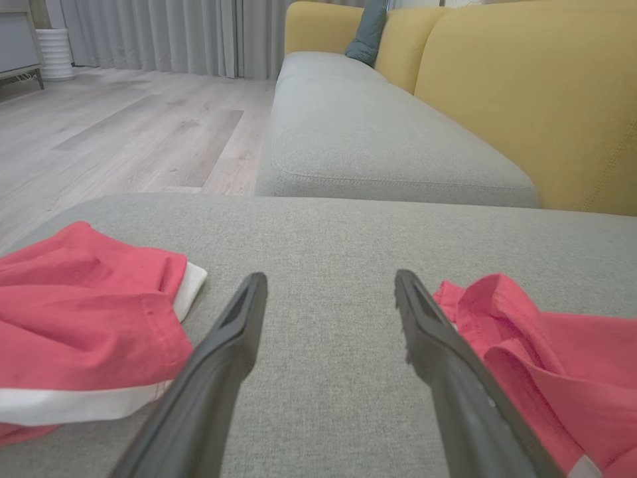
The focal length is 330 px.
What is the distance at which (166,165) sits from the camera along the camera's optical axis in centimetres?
136.5

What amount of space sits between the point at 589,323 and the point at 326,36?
8.963 ft

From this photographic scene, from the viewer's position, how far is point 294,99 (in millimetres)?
982

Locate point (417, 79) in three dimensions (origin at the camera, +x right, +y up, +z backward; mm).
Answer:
(440, 712, -1450)

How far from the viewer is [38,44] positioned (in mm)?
2279

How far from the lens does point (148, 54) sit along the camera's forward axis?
323.1 cm

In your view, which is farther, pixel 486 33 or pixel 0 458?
pixel 486 33

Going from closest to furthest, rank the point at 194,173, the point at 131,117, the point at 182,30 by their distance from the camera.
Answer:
the point at 194,173 → the point at 131,117 → the point at 182,30

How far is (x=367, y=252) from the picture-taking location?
30.3 cm

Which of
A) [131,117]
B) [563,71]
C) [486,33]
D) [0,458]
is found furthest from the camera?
[131,117]

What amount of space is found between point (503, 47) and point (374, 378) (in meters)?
0.992

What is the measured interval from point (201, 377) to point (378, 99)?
43.20 inches

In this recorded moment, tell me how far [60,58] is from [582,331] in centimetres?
352.7

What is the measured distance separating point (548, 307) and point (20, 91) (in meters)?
3.180

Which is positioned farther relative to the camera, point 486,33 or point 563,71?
point 486,33

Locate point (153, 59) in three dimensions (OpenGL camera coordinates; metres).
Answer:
(-1.623, 1.772, -3.262)

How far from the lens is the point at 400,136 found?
2.248ft

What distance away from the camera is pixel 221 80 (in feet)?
10.251

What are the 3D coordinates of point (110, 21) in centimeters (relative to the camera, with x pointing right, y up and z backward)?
(-194.8, 204.1, -307.6)

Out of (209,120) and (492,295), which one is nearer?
(492,295)

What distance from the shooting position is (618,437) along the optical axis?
5.28 inches

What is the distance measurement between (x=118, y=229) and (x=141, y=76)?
3391mm

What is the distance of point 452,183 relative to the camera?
1.937 feet
